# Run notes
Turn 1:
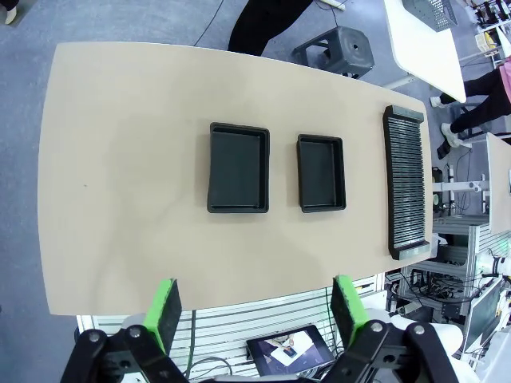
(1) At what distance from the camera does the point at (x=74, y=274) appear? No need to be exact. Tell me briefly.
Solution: It's 0.50 metres away.
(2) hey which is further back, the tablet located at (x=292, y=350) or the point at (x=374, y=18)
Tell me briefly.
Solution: The point at (x=374, y=18) is further.
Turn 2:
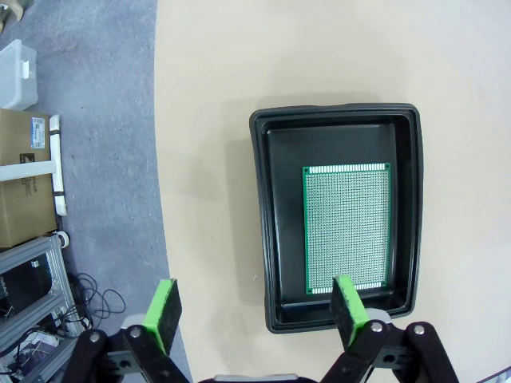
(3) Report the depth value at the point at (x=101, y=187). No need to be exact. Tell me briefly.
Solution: Its depth is about 1.17 metres.
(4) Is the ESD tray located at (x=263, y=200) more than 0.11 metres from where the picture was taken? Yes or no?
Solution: Yes.
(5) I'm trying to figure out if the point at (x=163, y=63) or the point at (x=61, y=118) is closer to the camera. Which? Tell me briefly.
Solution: That would be the point at (x=163, y=63).
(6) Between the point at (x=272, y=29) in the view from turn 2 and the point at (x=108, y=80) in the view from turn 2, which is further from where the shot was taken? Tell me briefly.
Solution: The point at (x=108, y=80) in the view from turn 2 is more distant.
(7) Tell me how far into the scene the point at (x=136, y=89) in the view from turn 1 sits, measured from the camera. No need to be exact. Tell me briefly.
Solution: Roughly 0.55 metres.
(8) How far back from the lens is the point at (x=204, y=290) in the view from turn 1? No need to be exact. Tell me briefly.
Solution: Roughly 0.61 metres from the viewpoint.
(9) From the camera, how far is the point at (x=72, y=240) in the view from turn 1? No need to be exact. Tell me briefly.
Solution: Close to 0.50 metres.
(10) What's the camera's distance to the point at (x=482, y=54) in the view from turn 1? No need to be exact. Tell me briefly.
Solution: Approximately 3.14 metres.
